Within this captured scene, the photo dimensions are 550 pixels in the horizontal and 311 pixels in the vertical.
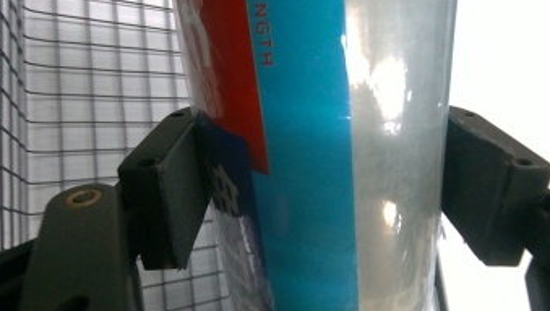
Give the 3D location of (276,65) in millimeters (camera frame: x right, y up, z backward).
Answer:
(0, 17, -67)

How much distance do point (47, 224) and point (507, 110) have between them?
367 mm

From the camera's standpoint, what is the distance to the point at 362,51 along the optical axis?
2.54 inches

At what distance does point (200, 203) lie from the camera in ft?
0.322

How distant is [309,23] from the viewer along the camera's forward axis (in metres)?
0.063

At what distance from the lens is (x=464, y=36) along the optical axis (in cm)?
31.3

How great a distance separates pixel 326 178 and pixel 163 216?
3.8 centimetres

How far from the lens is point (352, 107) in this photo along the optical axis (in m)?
0.068

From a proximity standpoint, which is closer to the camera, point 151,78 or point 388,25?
point 388,25

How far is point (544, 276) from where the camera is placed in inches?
2.78

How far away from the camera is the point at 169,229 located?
82mm

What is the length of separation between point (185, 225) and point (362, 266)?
4.4 centimetres

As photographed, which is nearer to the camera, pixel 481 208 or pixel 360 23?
pixel 360 23

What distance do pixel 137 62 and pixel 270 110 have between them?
184 mm

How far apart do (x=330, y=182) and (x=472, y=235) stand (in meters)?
0.046

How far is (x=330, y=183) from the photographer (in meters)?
0.073

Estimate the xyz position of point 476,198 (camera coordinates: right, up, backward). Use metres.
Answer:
(0.052, -0.011, -0.086)

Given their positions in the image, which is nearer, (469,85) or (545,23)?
(469,85)

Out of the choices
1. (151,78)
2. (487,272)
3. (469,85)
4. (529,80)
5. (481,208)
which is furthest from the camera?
(529,80)

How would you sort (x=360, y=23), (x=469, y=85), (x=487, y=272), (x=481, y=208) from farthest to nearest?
(x=469, y=85) → (x=487, y=272) → (x=481, y=208) → (x=360, y=23)

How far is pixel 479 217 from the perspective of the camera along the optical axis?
3.35 inches

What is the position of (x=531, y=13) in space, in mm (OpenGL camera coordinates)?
(293, 162, -381)
